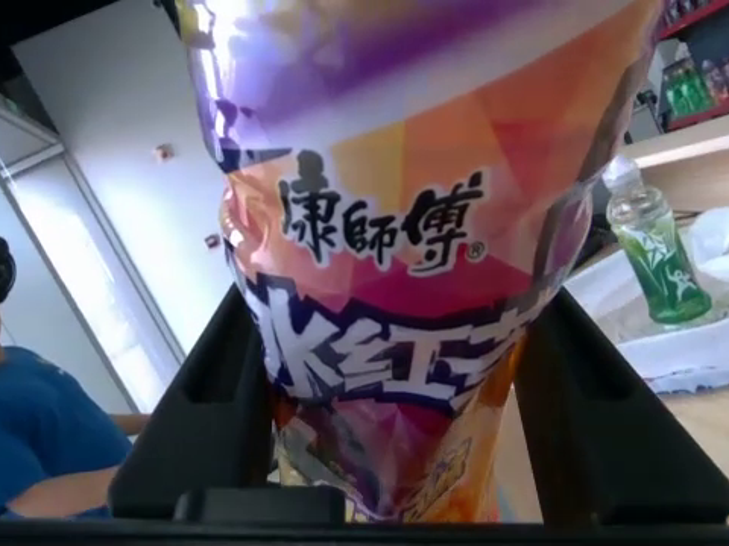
Need to know the nearer one: the spot at pixel [501, 249] or the spot at pixel [719, 223].
=> the spot at pixel [501, 249]
How far is the spot at pixel [331, 458] located from the spot at pixel [398, 216]?
=> ~5.3 cm
Depth estimate for the spot at pixel [465, 279], please.
=> ~6.7 cm
Roughly how far is the spot at pixel [337, 338] from the spot at pixel [719, 223] in the actual scene?
=> ~62.9 cm
The spot at pixel [331, 516] is how far from the camera?
=> ~6.0 cm
Distance of the spot at pixel [331, 458] from camera < 7.3 cm? (yes/no)
=> no
Would the spot at pixel [398, 216] be more than 10 cm from the camera in this shot? (yes/no)
=> no
